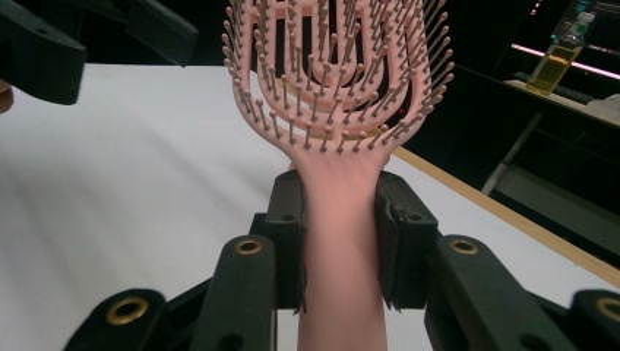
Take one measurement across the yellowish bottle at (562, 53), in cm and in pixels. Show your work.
Physical span ≈ 8.1 cm
Opposite edges: (550, 45), (572, 60)
Span in pixels = √((572 − 550)² + (60 − 45)²) = 27 px
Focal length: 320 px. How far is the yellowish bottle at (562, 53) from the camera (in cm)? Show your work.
Depth = focal length × physical span ÷ span in pixels = 320 × 8.1 ÷ 27 = 96.0 cm
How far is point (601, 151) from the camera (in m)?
1.35
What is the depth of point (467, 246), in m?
0.07
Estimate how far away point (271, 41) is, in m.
0.09
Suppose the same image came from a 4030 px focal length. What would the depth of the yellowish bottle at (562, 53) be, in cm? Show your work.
Depth = focal length × physical span ÷ span in pixels = 4030 × 8.1 ÷ 27 = 1209.0 cm
